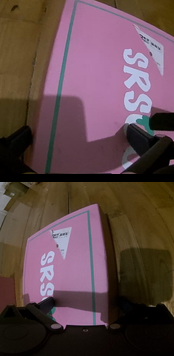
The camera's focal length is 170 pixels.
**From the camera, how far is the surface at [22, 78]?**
18.5 cm.

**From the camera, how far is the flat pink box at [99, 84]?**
16.4 cm.

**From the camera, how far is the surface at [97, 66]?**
17.2 cm.

